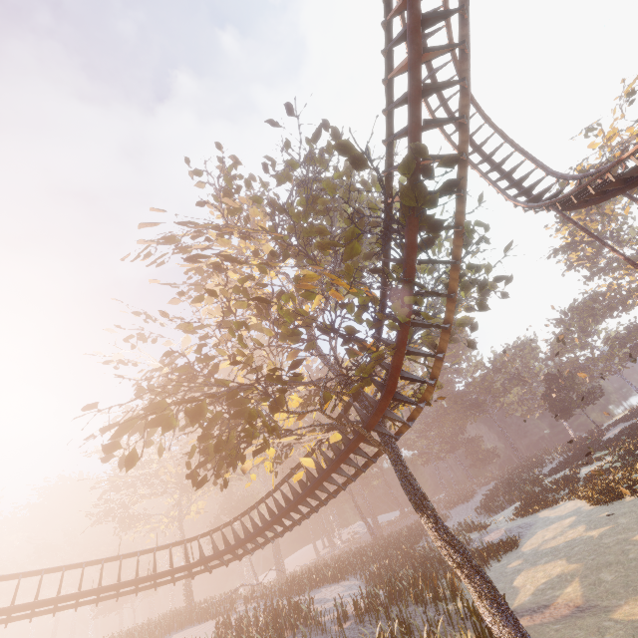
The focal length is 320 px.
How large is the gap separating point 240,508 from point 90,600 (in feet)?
97.8

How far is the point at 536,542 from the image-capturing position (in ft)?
57.8

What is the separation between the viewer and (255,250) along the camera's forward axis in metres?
13.2

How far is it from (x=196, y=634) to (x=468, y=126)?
3530 cm

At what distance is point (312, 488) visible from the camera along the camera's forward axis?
570 inches

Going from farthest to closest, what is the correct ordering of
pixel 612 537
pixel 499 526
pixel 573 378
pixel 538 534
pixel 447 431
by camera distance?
pixel 447 431, pixel 573 378, pixel 499 526, pixel 538 534, pixel 612 537

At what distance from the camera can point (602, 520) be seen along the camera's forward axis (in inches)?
616

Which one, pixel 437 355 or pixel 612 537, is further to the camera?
pixel 612 537

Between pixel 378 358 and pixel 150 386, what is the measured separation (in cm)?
718

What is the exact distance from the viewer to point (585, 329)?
55.7m

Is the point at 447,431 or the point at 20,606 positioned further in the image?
the point at 447,431

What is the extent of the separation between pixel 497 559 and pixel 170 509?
130 ft

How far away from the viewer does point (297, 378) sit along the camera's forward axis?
31.8 ft

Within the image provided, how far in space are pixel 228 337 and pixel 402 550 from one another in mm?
31351

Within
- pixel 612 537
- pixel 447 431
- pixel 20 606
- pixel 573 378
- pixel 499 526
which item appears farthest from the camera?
pixel 447 431

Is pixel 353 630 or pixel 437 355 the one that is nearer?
pixel 437 355

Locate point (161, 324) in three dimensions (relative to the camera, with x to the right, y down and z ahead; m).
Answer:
(-5.57, 0.19, 11.31)

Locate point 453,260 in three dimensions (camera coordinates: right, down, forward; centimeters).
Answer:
(371, -161, 882)

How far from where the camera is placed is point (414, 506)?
411 inches

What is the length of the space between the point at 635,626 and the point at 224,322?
47.7 feet

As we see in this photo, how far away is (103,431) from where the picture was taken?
838 centimetres

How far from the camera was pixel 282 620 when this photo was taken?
55.2 ft

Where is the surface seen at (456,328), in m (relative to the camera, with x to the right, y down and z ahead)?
(5.77, 0.40, 13.43)
